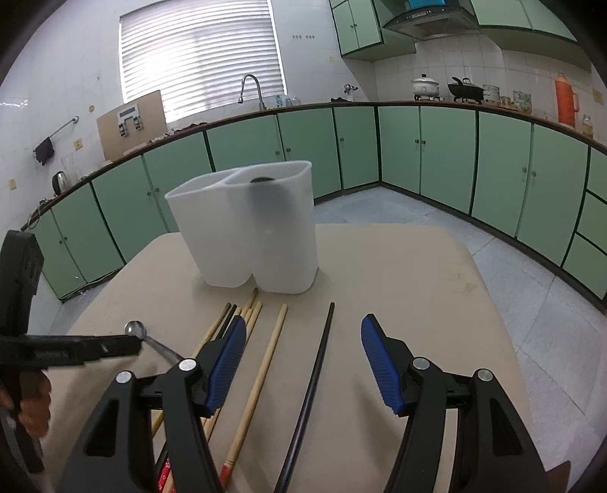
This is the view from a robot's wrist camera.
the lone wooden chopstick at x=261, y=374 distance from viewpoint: 0.16 meters
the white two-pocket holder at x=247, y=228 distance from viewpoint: 0.19 meters
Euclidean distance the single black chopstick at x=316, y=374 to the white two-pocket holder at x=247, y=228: 0.13 meters
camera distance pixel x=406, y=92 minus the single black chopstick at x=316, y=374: 1.55 meters
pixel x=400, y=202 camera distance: 1.62 meters
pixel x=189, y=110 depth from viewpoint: 1.47 meters
